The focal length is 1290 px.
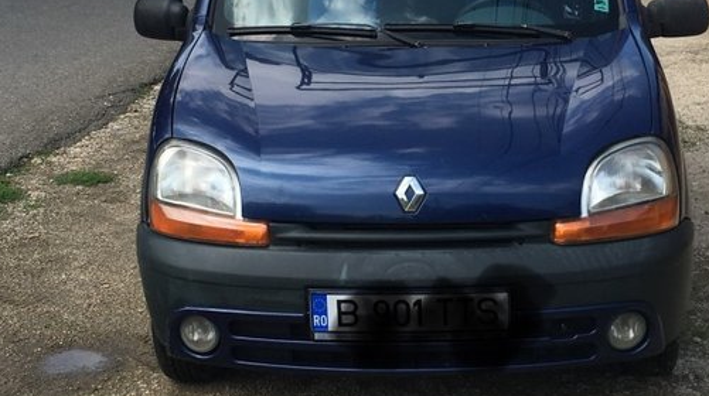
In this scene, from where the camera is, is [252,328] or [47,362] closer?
[252,328]

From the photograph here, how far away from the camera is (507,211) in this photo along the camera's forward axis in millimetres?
3582

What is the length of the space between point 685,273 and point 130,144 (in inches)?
192

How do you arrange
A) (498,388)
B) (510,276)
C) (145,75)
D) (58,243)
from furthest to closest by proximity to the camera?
(145,75)
(58,243)
(498,388)
(510,276)

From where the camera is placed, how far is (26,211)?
255 inches

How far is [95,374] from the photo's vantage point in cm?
450

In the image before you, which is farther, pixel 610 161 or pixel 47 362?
pixel 47 362

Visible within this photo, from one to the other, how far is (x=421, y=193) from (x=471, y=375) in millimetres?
711

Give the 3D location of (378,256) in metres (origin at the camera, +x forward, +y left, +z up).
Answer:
(3.58, -0.07, -0.16)

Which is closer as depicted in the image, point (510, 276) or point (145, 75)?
point (510, 276)

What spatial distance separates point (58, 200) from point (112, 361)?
2.28 metres

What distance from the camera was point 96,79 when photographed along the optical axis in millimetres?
10147

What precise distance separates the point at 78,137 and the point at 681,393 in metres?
5.03

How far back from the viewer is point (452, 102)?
3846 mm

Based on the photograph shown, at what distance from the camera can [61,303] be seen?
5.21 meters

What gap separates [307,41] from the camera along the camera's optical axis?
175 inches

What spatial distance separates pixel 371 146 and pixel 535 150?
469 mm

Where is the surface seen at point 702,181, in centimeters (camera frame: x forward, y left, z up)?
(687, -188, 9)

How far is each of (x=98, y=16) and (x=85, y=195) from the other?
778 cm

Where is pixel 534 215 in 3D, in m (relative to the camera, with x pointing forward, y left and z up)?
(3.59, -0.50, -0.05)

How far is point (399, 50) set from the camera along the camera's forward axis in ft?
14.1

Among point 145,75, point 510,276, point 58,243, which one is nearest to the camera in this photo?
point 510,276

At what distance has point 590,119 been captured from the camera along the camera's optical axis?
149 inches
